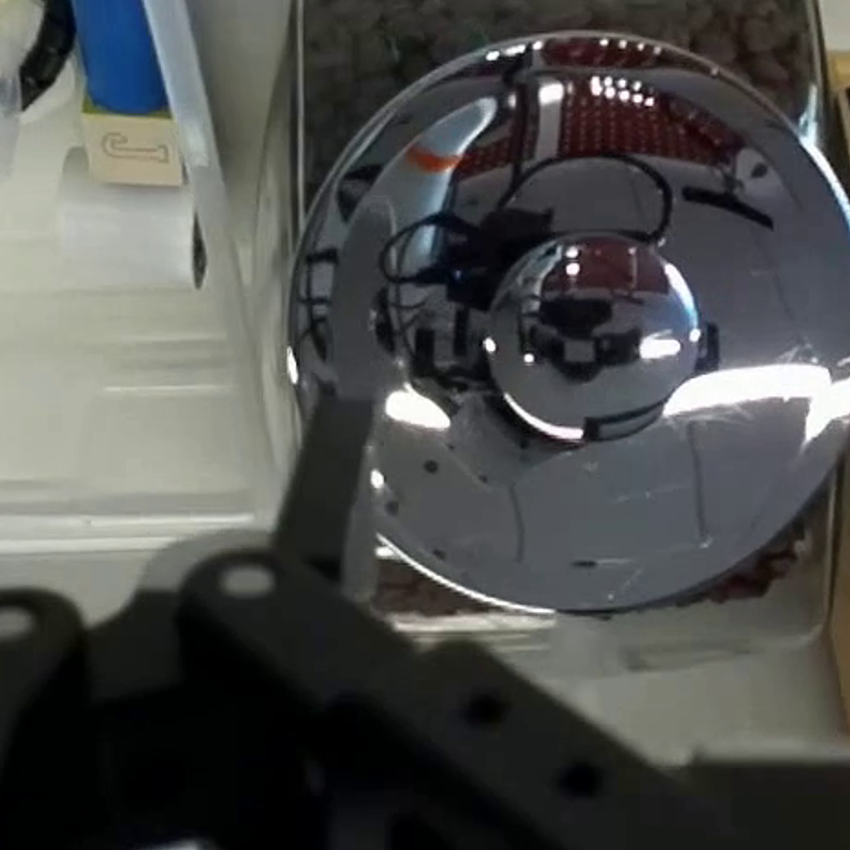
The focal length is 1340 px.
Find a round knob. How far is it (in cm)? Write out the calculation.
Location: (589, 317)
Endpoints: (490, 337), (701, 337)
Size in the image = 701 - 490 = 211 px
True size: about 4.5 cm
Distance = focal length * true size / size in the image = 1340 * 4.5 / 211 = 28.6 cm
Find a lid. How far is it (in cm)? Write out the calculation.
Location: (582, 238)
Endpoints: (445, 67), (723, 573)
Size in the image = sqrt((723 - 445)^2 + (573 - 67)^2) = 577 px
True size: about 12.7 cm
Distance = focal length * true size / size in the image = 1340 * 12.7 / 577 = 29.5 cm
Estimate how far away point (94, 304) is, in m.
0.522
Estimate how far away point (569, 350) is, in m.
0.281
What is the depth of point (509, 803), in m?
0.082
